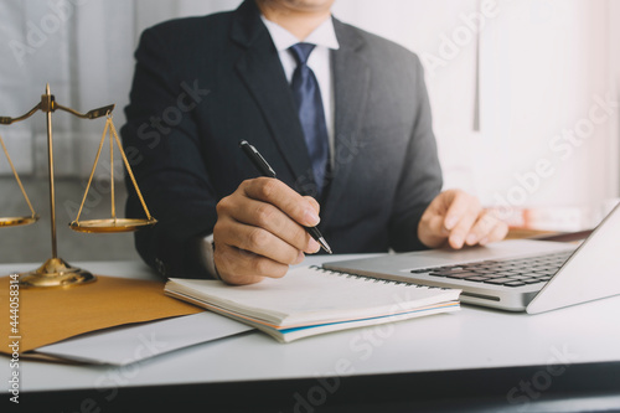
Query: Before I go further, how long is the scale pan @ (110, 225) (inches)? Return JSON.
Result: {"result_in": 3.3}
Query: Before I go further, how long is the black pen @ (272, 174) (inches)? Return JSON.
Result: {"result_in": 5.4}
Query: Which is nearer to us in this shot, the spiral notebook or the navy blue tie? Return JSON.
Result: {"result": "spiral notebook"}
